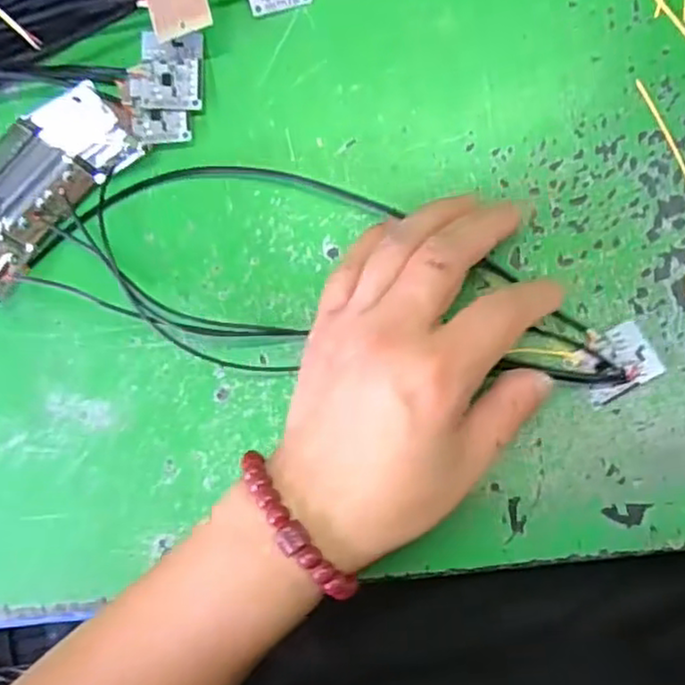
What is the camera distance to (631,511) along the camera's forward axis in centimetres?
27.6

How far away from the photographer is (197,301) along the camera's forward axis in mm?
302

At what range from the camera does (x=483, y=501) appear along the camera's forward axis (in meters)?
0.285

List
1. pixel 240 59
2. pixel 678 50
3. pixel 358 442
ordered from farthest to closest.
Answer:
pixel 240 59, pixel 678 50, pixel 358 442

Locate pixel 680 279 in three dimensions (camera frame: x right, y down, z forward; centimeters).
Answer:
(13.6, -2.5, 27.1)

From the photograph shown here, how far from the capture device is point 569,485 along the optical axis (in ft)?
0.917

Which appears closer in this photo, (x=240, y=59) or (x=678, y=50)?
(x=678, y=50)

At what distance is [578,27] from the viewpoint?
27.4 centimetres

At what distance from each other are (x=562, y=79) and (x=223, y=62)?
139 mm

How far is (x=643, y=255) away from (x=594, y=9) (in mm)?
98

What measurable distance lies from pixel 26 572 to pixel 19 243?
14.9cm

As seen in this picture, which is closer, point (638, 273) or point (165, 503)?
point (638, 273)

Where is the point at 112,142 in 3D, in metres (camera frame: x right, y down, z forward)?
(-0.094, -0.082, 0.295)

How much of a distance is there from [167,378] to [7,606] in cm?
13.2

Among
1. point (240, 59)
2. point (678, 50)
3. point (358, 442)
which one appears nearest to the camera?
point (358, 442)

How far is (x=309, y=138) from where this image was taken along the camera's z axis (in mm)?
293

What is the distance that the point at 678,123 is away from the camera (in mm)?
269

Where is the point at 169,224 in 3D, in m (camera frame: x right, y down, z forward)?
(-0.073, -0.050, 0.302)

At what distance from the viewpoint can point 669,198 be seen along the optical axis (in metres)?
0.270

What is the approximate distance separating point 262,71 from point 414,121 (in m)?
0.067

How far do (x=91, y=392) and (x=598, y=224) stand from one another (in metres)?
0.228

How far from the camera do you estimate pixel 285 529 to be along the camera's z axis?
0.773 feet

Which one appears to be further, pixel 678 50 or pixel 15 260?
pixel 15 260
